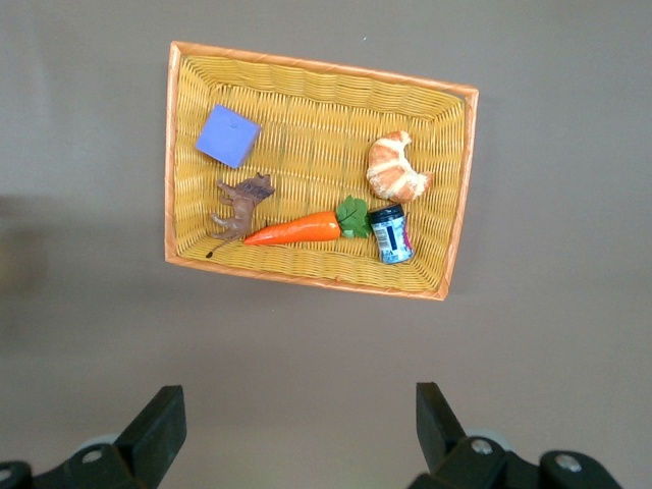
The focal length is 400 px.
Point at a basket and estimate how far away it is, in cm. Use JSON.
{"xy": [320, 112], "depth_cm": 55.9}
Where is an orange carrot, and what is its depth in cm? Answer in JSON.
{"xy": [320, 226], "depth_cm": 55.5}
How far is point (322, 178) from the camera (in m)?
0.576
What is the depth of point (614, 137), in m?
0.570
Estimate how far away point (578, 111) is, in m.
0.564
